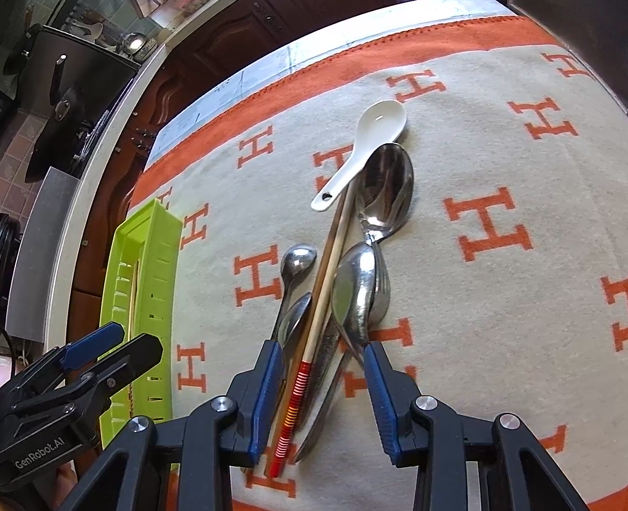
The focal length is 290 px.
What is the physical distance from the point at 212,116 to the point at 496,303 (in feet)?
1.45

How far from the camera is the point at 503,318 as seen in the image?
131 mm

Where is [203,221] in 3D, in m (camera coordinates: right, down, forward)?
(-0.120, -0.039, 0.291)

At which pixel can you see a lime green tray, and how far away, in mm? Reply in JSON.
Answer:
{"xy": [155, 232], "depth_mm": 271}

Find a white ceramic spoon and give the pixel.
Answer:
[368,149]

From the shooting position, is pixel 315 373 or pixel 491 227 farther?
pixel 315 373

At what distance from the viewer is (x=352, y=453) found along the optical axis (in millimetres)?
145

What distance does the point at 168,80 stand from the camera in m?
0.69

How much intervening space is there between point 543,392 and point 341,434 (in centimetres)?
12.7

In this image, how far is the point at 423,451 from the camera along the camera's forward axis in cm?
5.9

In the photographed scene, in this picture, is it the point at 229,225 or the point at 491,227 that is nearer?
the point at 491,227

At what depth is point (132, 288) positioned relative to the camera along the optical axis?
32.7 centimetres

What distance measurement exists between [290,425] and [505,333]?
5.77 inches

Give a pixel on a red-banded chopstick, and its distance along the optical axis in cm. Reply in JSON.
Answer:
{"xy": [333, 259], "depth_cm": 19.3}

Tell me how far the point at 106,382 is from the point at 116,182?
584 millimetres

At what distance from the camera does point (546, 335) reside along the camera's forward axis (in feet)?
0.38

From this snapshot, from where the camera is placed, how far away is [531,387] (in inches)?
4.30

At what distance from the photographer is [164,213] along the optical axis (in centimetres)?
28.8

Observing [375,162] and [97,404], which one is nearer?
[97,404]

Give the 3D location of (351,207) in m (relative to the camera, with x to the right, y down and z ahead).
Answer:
(0.027, -0.035, 0.204)
